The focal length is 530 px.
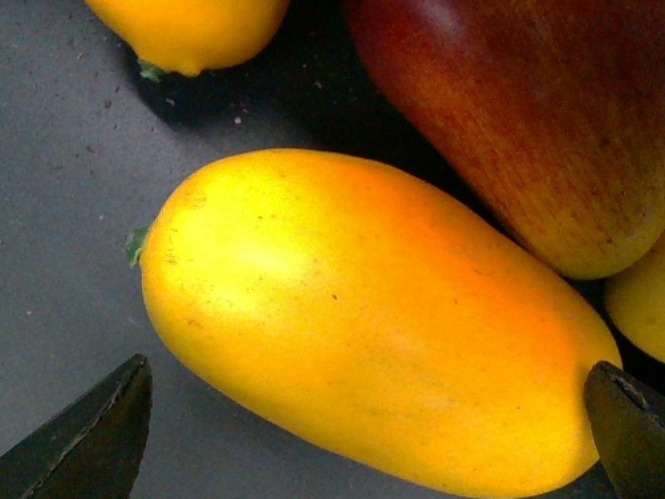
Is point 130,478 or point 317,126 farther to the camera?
point 317,126

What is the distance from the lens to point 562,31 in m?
0.093

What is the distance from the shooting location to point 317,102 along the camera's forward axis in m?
0.140

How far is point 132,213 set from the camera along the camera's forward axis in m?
0.136

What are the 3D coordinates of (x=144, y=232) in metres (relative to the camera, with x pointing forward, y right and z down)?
(0.135, -0.049, -0.004)

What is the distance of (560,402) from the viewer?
99 millimetres

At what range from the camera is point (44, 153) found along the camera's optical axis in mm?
133

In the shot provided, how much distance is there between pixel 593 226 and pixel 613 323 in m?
0.040

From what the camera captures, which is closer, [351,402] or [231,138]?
[351,402]

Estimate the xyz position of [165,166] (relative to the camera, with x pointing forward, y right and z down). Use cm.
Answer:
(13.6, -4.3, -2.1)

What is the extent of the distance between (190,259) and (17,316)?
0.073 metres

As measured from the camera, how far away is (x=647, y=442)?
8.3 centimetres

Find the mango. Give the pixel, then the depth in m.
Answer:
(364, 320), 0.091 m

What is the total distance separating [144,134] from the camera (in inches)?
5.32

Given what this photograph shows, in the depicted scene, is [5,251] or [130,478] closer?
[130,478]

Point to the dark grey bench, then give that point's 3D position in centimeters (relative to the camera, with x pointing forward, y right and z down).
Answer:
[5,202], at (13.3, -8.3, -1.2)

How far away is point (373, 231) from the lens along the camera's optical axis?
0.095m

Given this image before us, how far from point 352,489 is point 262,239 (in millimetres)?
93

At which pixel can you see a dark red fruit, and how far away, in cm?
(538, 84), 9.5 cm

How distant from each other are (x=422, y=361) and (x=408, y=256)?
0.019 m
